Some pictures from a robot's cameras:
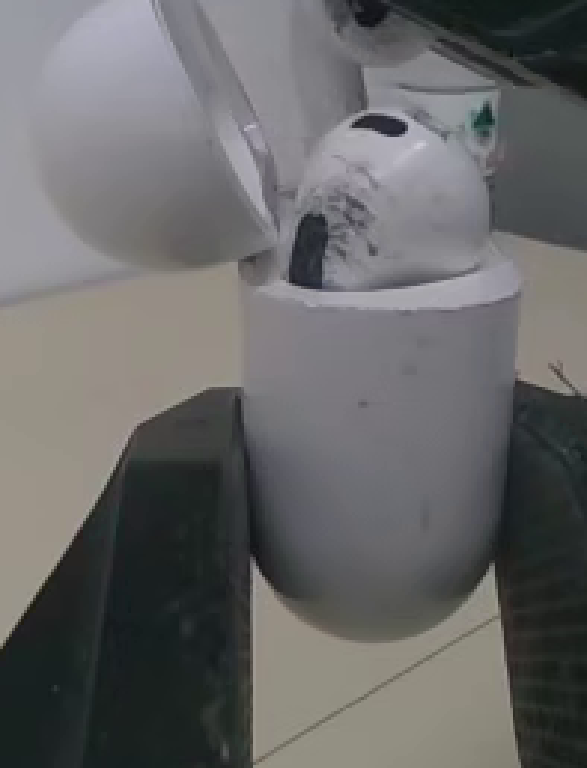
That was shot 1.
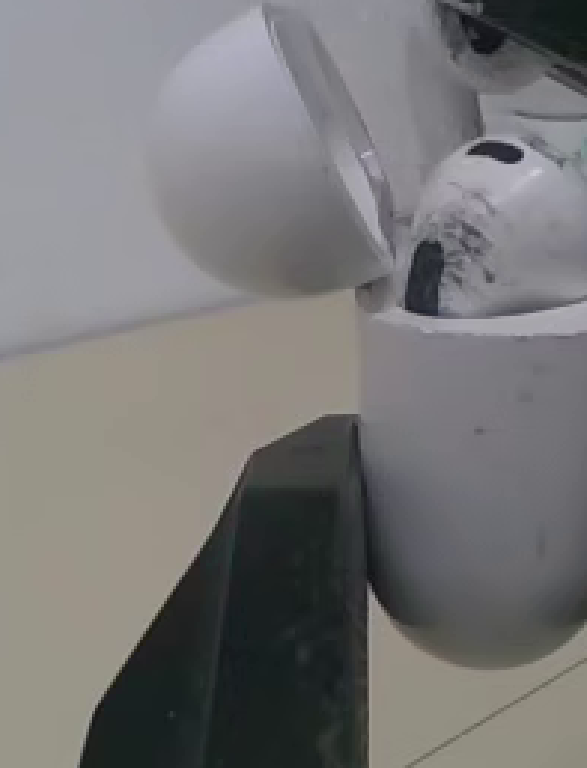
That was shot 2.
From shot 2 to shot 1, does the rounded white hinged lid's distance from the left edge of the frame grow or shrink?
Shrink.
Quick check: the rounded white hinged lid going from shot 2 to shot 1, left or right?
Left.
